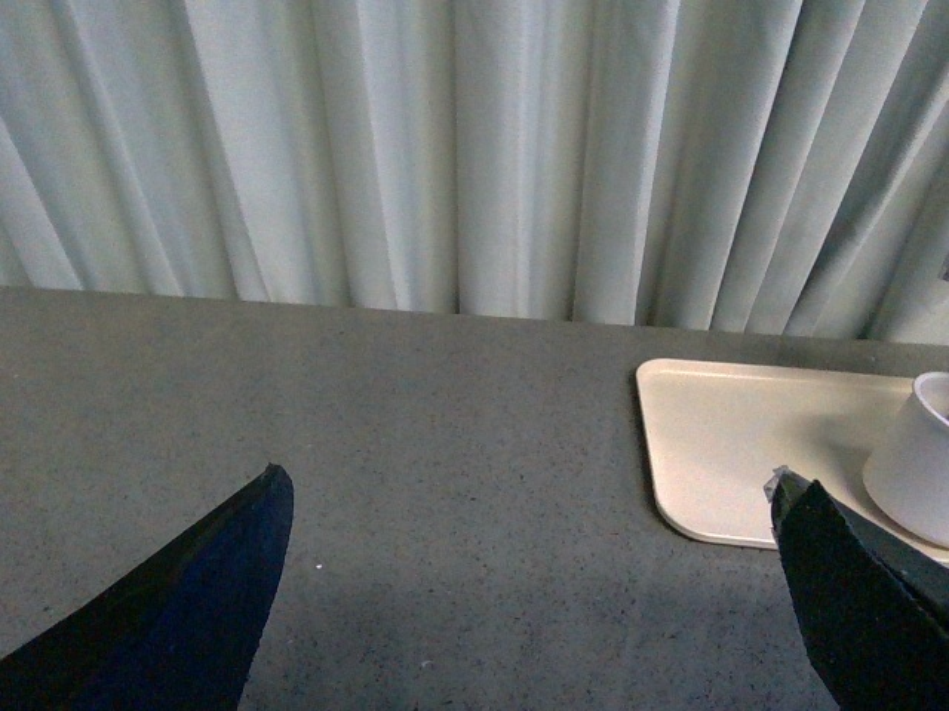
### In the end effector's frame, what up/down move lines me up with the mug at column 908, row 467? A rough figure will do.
Down: 7 in

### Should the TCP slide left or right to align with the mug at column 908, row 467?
Right

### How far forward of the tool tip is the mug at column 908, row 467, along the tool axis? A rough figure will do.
9 in

